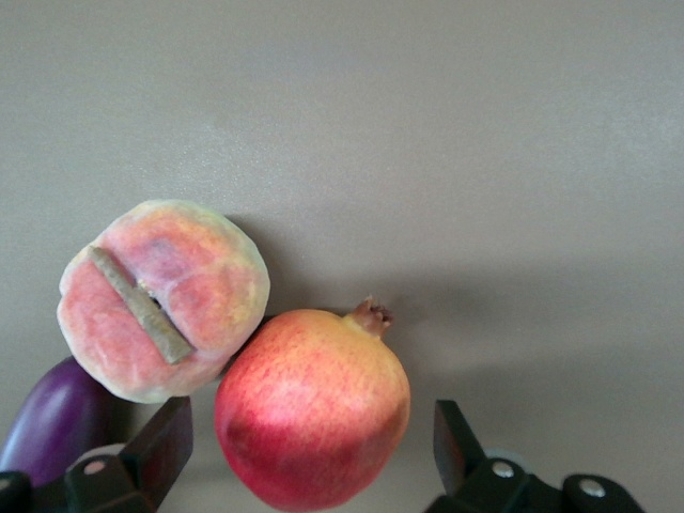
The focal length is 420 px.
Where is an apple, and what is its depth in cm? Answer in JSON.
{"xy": [312, 406], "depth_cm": 14.3}
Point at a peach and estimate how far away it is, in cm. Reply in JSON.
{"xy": [161, 300], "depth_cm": 12.9}
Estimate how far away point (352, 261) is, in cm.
20.1
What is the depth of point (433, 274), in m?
0.201
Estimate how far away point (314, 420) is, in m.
0.142
